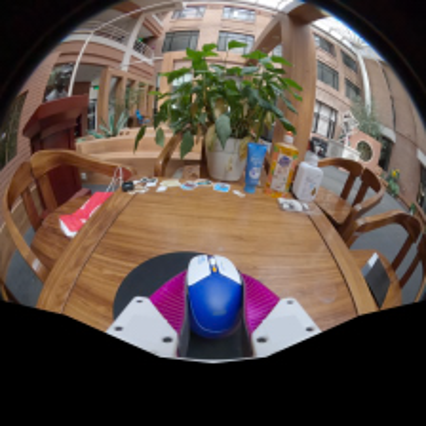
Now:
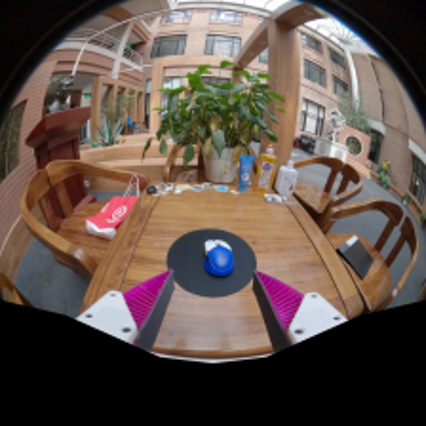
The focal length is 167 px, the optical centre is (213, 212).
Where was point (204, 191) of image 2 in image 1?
[197, 189]
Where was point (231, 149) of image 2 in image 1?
[238, 140]
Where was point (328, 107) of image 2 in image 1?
[340, 110]
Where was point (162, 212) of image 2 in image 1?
[131, 218]
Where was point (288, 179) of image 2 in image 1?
[310, 180]
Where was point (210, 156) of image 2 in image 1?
[212, 148]
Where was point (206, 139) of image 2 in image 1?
[208, 127]
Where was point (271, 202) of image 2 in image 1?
[287, 210]
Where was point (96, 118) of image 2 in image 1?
[103, 110]
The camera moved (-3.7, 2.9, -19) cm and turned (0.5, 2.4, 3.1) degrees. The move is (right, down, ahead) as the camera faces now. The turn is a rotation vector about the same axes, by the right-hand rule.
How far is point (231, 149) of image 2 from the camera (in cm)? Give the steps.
Same point in image 1: (238, 140)
Lens distortion: too large to triangulate
Depth: about 101.5 cm
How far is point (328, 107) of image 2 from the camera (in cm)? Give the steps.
Same point in image 1: (340, 110)
Lens distortion: too large to triangulate
Depth: about 503.6 cm
